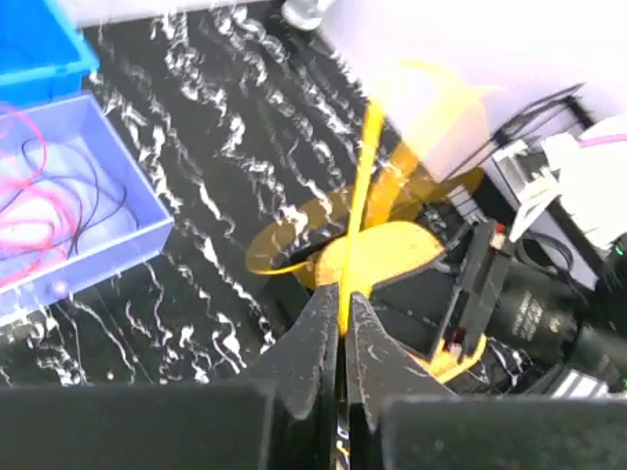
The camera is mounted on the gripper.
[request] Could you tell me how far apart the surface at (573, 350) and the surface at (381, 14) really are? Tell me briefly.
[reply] Close to 67.8 cm.
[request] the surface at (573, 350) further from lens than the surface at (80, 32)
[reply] no
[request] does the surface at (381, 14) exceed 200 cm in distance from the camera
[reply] no
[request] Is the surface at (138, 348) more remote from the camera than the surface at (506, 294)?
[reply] yes
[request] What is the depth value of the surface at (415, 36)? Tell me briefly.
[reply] 82.4 cm or so.
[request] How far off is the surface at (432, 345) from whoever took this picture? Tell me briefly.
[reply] Roughly 35.0 cm from the viewpoint.
